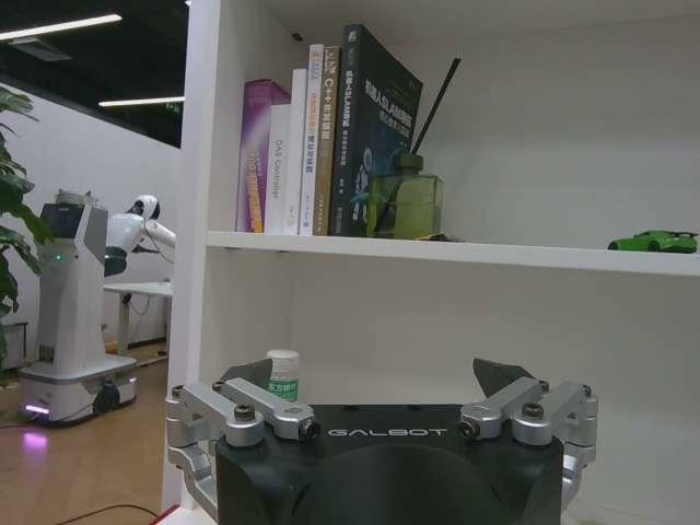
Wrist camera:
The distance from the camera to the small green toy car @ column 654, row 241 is 0.4m.
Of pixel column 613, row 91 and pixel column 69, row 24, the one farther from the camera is pixel column 69, row 24.
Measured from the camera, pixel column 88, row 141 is 3.9m away.
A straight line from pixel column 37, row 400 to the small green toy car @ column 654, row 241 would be 3.0m long.
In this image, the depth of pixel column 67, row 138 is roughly 3.7m.
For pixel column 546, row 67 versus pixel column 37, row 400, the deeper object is pixel column 37, row 400.
